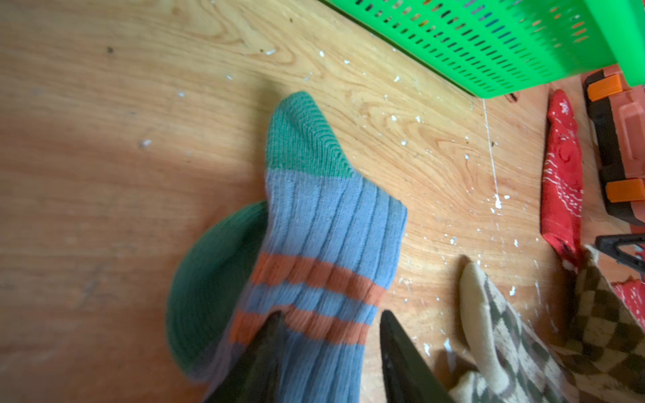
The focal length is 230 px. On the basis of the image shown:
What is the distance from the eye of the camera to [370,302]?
0.331 ft

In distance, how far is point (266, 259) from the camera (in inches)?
3.28

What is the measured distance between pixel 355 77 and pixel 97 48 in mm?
124

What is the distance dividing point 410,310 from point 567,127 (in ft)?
1.254

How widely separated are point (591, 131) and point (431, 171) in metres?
0.496

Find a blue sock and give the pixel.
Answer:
[325,244]

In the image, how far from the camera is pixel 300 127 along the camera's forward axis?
0.097 meters

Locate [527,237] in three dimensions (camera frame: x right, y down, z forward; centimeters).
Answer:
(20.7, 4.1, 23.2)

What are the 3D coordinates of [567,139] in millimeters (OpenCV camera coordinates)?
(319, -69, 298)

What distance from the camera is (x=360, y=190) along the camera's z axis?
10.6cm

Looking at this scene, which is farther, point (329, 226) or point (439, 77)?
point (439, 77)

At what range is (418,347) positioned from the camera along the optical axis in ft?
0.458

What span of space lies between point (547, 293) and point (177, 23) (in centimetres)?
36.5

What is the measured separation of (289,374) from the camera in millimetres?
86

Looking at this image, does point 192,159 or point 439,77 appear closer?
point 192,159

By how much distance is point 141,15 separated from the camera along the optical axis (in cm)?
9.3

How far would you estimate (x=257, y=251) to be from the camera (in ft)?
0.314

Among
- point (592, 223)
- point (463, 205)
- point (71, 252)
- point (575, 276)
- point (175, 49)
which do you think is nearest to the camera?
point (71, 252)
